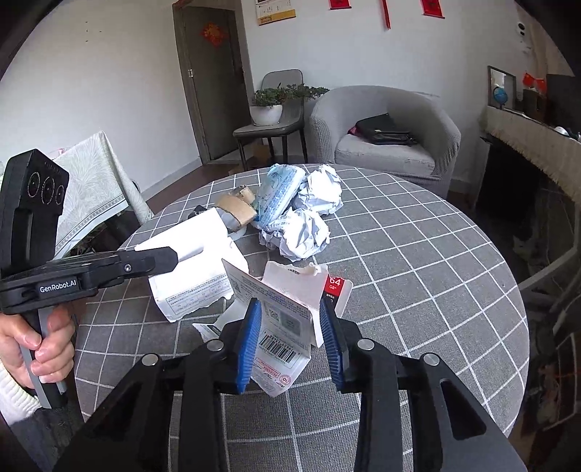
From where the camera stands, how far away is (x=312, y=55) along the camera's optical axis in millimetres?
1143

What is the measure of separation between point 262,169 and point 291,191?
0.191 meters

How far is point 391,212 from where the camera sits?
245 mm

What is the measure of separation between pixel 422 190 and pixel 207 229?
295 millimetres

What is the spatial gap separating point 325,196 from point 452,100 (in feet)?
4.974

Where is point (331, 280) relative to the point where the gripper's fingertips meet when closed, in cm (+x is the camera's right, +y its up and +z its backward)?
(2.7, 1.2, -2.1)

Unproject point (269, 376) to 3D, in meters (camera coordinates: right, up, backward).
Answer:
(-0.013, -0.083, -0.123)

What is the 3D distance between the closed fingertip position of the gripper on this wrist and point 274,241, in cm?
7.7

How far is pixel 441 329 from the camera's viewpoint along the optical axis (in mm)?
126

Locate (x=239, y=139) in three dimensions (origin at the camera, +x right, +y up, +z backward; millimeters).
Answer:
(-336, 704, -1347)

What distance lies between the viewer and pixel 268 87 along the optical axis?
4.478 feet

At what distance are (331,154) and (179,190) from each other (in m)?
1.484

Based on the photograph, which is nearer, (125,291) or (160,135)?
(125,291)

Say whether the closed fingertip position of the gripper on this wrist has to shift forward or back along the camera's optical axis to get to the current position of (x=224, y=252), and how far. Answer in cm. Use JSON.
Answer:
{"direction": "forward", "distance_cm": 4.2}

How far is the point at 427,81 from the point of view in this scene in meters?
0.924

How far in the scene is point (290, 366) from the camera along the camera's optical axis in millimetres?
127

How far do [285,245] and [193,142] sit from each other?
248.3cm

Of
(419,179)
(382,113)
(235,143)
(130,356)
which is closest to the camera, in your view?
(130,356)

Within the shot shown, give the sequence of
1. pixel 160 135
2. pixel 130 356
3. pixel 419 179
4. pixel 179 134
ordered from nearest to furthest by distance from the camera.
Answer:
pixel 130 356 → pixel 419 179 → pixel 160 135 → pixel 179 134

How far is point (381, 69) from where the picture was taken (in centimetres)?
102.8

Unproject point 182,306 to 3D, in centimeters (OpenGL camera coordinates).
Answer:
(-8.3, -4.7, -15.3)

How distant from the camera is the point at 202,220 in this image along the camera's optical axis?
17.9cm

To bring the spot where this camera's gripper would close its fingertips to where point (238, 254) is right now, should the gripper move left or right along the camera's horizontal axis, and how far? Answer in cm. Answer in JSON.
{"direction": "left", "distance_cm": 4.2}

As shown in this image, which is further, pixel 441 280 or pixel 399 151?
pixel 399 151

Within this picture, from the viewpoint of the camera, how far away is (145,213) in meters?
0.661

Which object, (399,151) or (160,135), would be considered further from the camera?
(160,135)

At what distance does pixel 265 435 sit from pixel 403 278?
157 millimetres
